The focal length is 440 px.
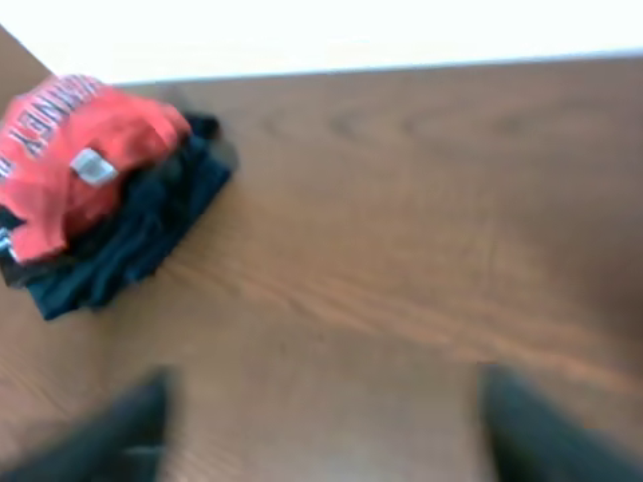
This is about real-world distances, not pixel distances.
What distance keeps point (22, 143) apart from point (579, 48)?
637 millimetres

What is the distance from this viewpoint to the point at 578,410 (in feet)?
1.00

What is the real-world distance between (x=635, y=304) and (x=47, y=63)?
1.07 metres

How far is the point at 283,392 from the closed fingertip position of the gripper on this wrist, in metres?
0.32

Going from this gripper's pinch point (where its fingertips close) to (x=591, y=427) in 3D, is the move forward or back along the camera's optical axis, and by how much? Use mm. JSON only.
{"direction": "forward", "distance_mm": 203}

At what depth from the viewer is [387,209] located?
1.490ft

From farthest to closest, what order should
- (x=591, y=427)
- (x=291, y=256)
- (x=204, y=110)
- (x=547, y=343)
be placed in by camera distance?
(x=204, y=110), (x=291, y=256), (x=547, y=343), (x=591, y=427)

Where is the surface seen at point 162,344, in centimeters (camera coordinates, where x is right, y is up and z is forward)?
(-17.5, -11.4, 48.0)

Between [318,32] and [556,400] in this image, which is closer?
[556,400]

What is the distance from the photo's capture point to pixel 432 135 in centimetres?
48.0

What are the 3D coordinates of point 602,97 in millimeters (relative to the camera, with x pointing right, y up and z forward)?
(276, 142, 422)

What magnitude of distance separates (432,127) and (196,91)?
0.42 metres

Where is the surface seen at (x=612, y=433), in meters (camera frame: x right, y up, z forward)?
(0.198, -0.130, 0.291)

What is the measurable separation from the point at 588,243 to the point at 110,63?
83.7 centimetres

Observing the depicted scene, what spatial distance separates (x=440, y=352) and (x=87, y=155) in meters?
0.43

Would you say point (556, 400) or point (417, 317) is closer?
point (556, 400)

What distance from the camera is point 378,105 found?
538 mm

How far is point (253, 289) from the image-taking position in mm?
470

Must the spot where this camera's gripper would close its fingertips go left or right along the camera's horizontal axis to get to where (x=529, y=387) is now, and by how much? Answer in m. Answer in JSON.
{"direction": "right", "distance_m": 0.156}

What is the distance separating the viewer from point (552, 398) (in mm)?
315

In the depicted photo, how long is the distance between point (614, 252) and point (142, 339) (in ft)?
1.56

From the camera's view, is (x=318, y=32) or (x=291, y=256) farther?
(x=318, y=32)

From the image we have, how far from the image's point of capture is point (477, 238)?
1.312 feet

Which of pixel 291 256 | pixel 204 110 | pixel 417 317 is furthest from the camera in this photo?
pixel 204 110

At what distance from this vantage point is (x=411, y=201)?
44.8cm

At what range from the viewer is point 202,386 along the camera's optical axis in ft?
1.43

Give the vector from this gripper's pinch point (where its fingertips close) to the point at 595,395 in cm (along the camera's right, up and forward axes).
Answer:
(19.5, -7.6, 21.1)
